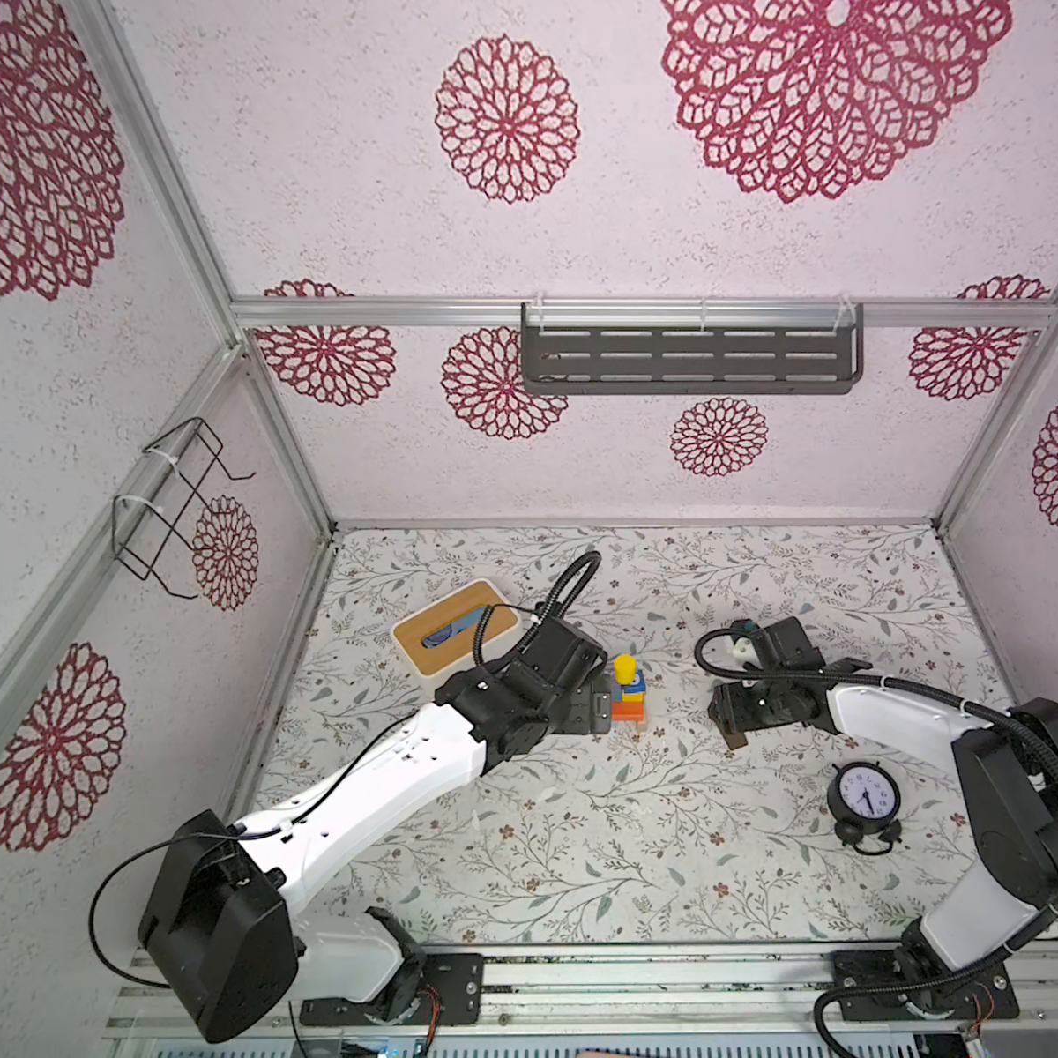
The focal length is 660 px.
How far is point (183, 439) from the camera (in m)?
0.822
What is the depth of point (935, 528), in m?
1.260
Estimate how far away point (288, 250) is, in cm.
89.0
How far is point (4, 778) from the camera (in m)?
0.614
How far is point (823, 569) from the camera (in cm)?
117.9
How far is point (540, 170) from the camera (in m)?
0.822
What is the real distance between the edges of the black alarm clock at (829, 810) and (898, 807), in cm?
9.2
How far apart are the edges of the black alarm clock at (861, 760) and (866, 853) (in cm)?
12.0
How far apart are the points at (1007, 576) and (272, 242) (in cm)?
123.9
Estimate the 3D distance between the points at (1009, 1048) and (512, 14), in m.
1.255
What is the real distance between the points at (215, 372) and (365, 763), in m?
0.706
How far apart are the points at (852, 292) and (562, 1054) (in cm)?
104.5
